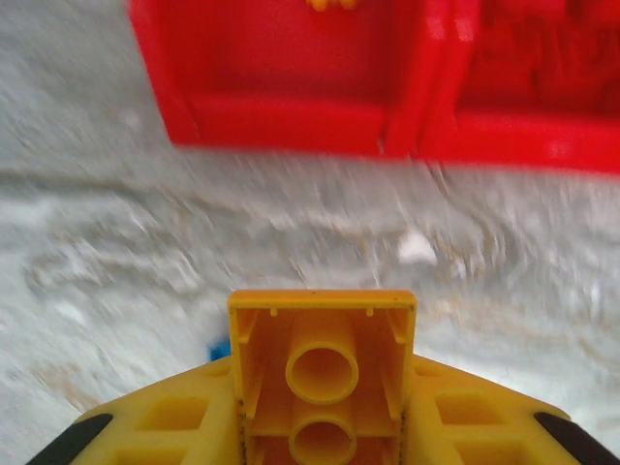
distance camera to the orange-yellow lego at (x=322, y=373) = 77 mm
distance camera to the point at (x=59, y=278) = 218 mm
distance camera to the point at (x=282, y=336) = 82 mm
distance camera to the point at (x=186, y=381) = 75 mm
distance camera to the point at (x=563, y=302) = 213 mm
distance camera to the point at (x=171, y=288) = 217 mm
